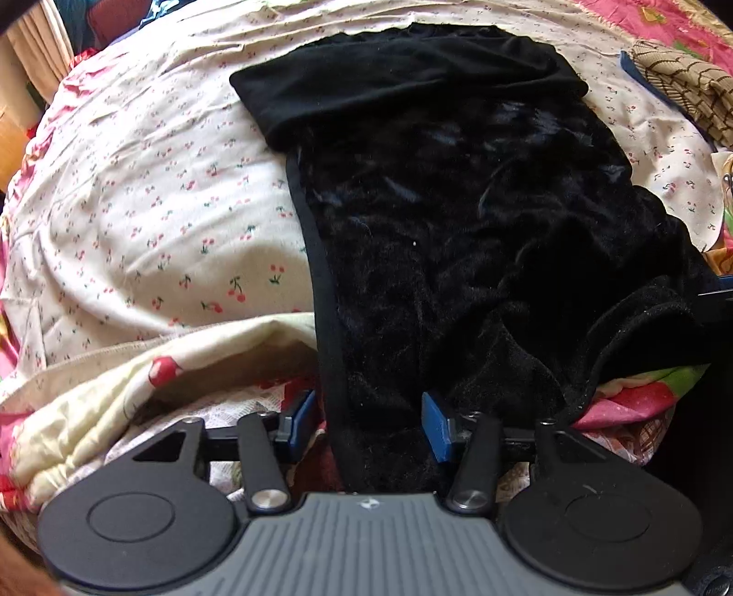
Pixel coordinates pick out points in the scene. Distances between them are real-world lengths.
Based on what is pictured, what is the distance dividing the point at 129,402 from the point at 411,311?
0.566ft

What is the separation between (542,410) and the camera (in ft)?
0.528

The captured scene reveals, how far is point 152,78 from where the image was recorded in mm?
384

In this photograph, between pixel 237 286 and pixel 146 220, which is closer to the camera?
pixel 237 286

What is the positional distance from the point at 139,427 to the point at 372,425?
13.9cm

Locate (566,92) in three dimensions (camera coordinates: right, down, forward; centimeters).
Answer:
(21.6, -24.7, 26.6)

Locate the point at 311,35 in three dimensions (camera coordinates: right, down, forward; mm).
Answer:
(-86, -426, 378)

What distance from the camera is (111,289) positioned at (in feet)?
0.808

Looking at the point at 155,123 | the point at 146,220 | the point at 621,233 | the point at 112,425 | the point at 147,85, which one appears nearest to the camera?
the point at 112,425

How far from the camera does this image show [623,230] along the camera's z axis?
189 mm

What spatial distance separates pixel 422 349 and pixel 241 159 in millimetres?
249

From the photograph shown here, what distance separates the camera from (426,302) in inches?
7.53

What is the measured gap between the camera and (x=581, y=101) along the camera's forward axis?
25.9 cm

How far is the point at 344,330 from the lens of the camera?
182 mm

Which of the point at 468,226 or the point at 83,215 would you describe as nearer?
the point at 468,226

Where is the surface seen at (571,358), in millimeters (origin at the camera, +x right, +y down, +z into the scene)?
(121, 24, 178)

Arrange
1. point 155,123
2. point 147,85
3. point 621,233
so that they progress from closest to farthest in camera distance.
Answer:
1. point 621,233
2. point 155,123
3. point 147,85

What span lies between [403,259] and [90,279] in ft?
0.975

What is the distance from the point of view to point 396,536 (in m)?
0.051

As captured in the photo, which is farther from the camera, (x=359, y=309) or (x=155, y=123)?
(x=155, y=123)

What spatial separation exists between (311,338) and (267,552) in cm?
13.4

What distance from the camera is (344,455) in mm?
152
